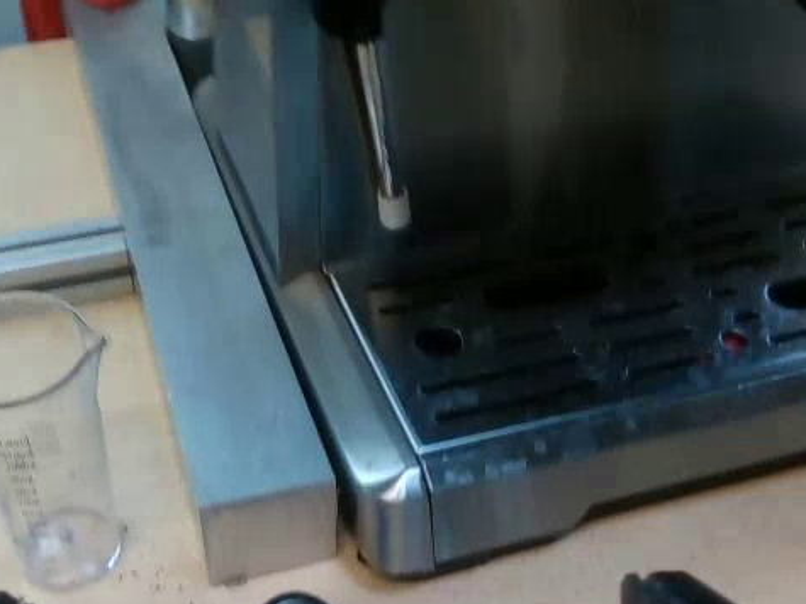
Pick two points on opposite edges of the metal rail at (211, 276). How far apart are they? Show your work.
Physical size ≈ 5.0 cm
Edges: (141, 295), (252, 266)
Size in the image = √((252 − 141)² + (295 − 266)²) = 115 px
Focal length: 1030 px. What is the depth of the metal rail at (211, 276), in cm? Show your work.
Depth = focal length × physical size / size in the image = 1030 × 5.0 / 115 = 44.8 cm
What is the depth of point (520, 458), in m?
0.37
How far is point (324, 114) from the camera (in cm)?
39.1
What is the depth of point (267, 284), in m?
0.45
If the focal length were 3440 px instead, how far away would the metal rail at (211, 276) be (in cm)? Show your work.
Depth = focal length × physical size / size in the image = 3440 × 5.0 / 115 = 149.6 cm
